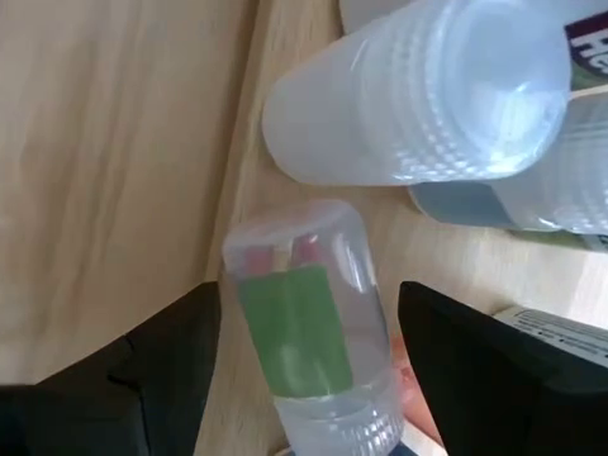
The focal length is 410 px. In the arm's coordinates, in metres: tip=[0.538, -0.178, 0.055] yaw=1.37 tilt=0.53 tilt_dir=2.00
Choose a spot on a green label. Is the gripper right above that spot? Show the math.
Green label: at (300, 318)
Where the gripper would land: (317, 296)
Gap right in the picture ≈ -0.012 m
Gap up in the picture ≈ -0.001 m
Picture right, in the arm's axes = (cos(yaw), sin(yaw)) = (cos(1.37), sin(1.37)) = (0.199, 0.980)
Picture up, in the arm's axes = (-sin(yaw), cos(yaw)) = (-0.980, 0.199)
Move = gap right * picture right + gap up * picture up = -0.012 * (0.199, 0.980) + (-0.001) * (-0.980, 0.199) = (-0.001, -0.012) m
Goal = tip + move = (0.538, -0.178) + (-0.001, -0.012) = (0.537, -0.190) m
Distance to move = sqrt((-0.001)^2 + (-0.012)^2) = 0.012 m
Lined up (within 0.02 m)? 0.012 < 0.02, so yes
